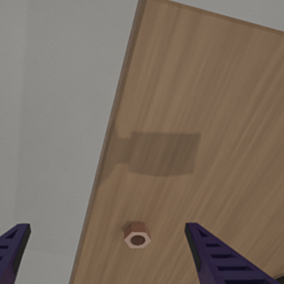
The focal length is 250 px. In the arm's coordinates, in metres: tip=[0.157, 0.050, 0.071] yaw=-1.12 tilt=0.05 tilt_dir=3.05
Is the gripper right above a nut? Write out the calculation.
Nut: at (137, 239)
Going straight down, the gripper lands at: (110, 179)
Offset right in the picture ≈ 0.020 m
Offset up in the picture ≈ -0.050 m
Picture right, in the arm's axes = (cos(yaw), sin(yaw)) = (cos(-1.12), sin(-1.12)) = (0.436, -0.900)
Picture up, in the arm's axes = (-sin(yaw), cos(yaw)) = (0.900, 0.436)
Move = offset right · picture right + offset up · picture up = 0.020 · (0.436, -0.900) + (-0.050) · (0.900, 0.436) = (-0.036, -0.040) m
New position = tip + move = (0.157, 0.050) + (-0.036, -0.040) = (0.121, 0.010) m
Distance to move = √((-0.036)² + (-0.040)²) = 0.054 m
Lined up (within 0.02 m)? 0.054 ≥ 0.02, so no
